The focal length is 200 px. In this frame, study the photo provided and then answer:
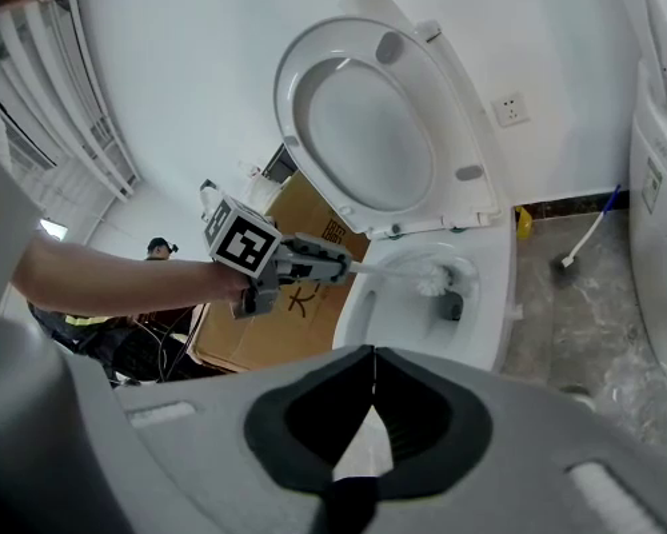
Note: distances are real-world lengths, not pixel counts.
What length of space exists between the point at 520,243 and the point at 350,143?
71.1cm

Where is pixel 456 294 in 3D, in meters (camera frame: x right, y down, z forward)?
(0.367, 0.089, 0.533)

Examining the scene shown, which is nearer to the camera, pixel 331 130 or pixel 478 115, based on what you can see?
pixel 478 115

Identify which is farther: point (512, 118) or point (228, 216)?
point (512, 118)

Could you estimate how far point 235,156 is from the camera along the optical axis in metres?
1.082

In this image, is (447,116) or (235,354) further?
(235,354)

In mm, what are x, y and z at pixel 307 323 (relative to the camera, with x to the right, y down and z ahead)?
(-88, 186, 664)

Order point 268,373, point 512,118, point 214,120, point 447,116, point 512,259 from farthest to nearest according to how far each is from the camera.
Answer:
point 214,120 → point 512,118 → point 512,259 → point 447,116 → point 268,373

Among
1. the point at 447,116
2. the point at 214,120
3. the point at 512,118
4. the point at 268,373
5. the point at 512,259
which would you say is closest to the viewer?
the point at 268,373

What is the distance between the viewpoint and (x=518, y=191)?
477mm

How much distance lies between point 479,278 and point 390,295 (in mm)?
273

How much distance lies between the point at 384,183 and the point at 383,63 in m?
0.214

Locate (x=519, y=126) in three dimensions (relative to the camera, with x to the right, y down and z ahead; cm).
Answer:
(48.0, -37.2, 31.5)

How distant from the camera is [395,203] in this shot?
0.387 meters

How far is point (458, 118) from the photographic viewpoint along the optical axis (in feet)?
0.588

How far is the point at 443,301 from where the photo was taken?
0.528 m

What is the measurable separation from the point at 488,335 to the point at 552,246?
0.591 meters

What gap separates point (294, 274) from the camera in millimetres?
296

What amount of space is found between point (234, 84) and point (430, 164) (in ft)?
2.918

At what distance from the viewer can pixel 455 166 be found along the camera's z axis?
0.233 m

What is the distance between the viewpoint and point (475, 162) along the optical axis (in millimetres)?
210

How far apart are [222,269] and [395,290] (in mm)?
423

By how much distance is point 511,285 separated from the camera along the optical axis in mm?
261
